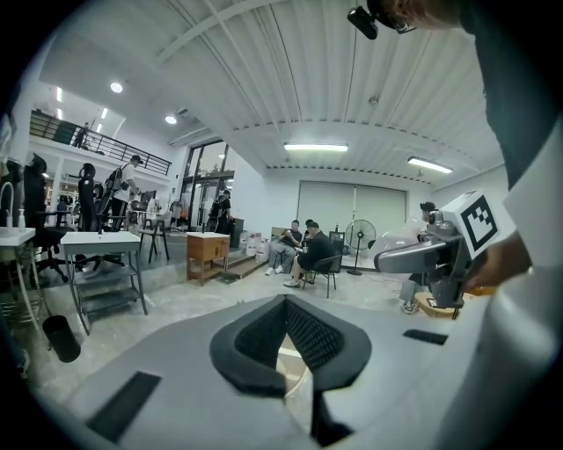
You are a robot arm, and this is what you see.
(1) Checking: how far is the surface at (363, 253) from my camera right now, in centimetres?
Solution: The camera is 326.2 centimetres from the surface at (363, 253).
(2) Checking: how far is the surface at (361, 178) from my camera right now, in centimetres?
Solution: The camera is 341.0 centimetres from the surface at (361, 178).
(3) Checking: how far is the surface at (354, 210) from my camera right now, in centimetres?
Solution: The camera is 359.1 centimetres from the surface at (354, 210).
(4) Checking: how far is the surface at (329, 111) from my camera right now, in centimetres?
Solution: The camera is 157.2 centimetres from the surface at (329, 111).
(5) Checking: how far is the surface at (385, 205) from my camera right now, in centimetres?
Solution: The camera is 337.5 centimetres from the surface at (385, 205).
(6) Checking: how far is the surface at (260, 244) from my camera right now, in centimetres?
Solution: The camera is 326.7 centimetres from the surface at (260, 244).
